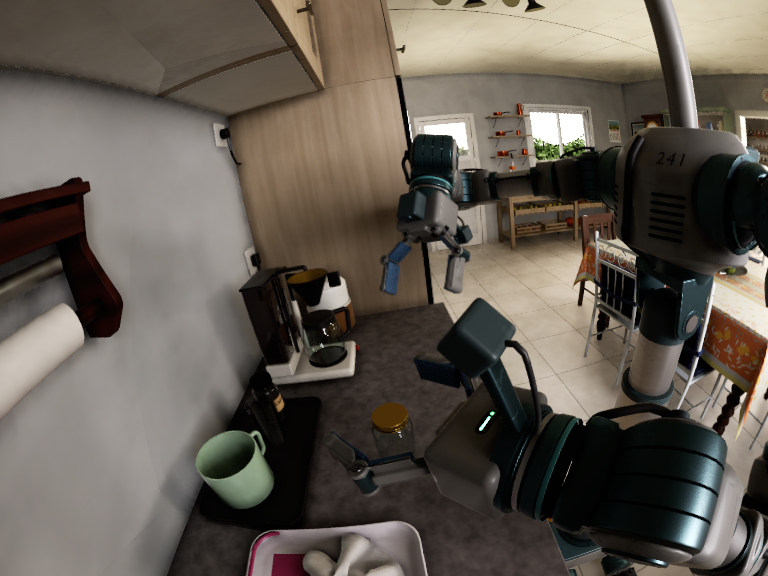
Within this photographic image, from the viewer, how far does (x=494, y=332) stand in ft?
0.42

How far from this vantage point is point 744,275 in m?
1.04

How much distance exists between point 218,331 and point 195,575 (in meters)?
0.58

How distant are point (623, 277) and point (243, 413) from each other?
1930mm

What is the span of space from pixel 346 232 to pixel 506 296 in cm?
253.5

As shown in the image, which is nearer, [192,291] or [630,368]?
[630,368]

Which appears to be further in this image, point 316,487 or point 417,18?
point 417,18

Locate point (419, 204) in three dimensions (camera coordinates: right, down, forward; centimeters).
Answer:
(4.6, -10.8, 40.7)

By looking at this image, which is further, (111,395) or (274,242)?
(274,242)

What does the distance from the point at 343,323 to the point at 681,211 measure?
0.93m

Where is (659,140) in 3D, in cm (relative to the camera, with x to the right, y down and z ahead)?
(37.7, -20.2, 29.6)

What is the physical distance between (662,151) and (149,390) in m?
0.88

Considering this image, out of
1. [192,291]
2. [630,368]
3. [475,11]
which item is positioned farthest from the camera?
[475,11]

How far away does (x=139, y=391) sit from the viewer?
16.71 inches

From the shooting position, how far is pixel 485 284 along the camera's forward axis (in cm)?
355.6

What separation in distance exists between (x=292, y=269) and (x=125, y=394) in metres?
0.49

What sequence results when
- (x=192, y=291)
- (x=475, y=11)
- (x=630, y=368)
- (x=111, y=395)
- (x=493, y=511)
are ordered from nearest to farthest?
1. (x=493, y=511)
2. (x=111, y=395)
3. (x=630, y=368)
4. (x=192, y=291)
5. (x=475, y=11)

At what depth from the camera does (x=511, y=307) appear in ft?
9.64

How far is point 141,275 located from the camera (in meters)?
0.48

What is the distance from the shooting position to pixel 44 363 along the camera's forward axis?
7.64 inches

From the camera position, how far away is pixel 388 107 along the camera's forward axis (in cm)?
93.1

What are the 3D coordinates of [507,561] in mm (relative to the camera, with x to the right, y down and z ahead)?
(175, 388, 320)

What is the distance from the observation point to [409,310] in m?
1.16
